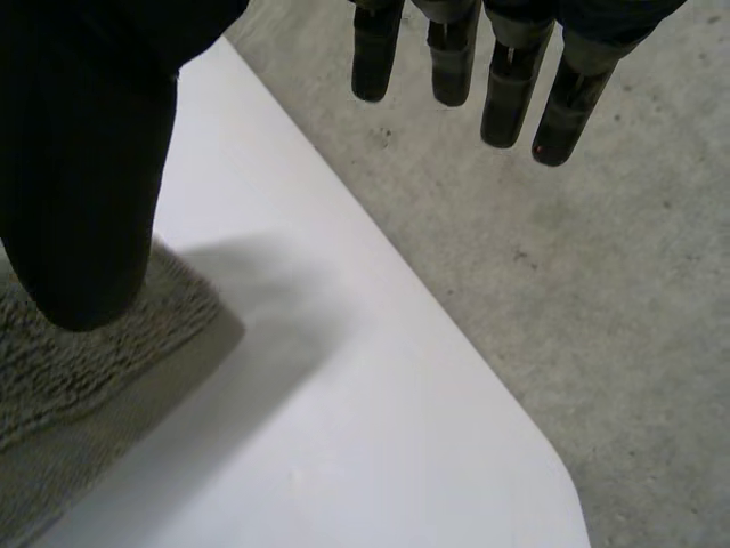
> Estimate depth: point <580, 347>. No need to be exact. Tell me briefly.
I'd say 497 millimetres.
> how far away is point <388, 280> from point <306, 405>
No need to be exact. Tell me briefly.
Somewhere around 232 millimetres.
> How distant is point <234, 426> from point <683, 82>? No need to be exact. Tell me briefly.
~491 millimetres
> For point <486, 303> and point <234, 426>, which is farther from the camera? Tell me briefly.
Point <486, 303>, it's more distant.
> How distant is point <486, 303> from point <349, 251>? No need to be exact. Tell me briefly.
Around 199 millimetres, point to point.
